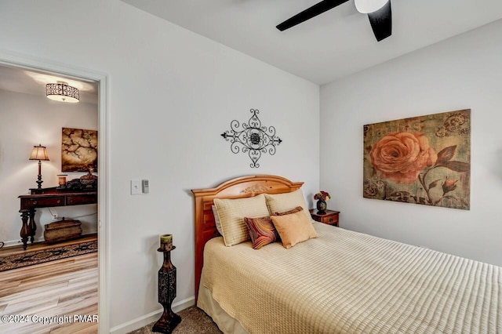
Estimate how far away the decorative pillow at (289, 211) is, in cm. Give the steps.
Edges: (274, 215), (302, 207)
True size: about 32.3 cm
Size in pixels = sqrt((302 - 274)^2 + (215 - 207)^2) = 29 px
Focal length: about 210 px
Depth = focal length * true size / size in pixels = 210 * 32.3 / 29 = 233.9 cm
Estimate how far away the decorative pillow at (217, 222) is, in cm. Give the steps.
Edges: (213, 204), (220, 235)
True size: about 32.0 cm
Size in pixels = sqrt((220 - 213)^2 + (235 - 204)^2) = 32 px
Depth = focal length * true size / size in pixels = 210 * 32.0 / 32 = 210.0 cm
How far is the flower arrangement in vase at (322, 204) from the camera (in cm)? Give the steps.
Edges: (322, 190), (322, 214)
True size: about 35.9 cm
Size in pixels = 214 - 190 = 24 px
Depth = focal length * true size / size in pixels = 210 * 35.9 / 24 = 314.1 cm
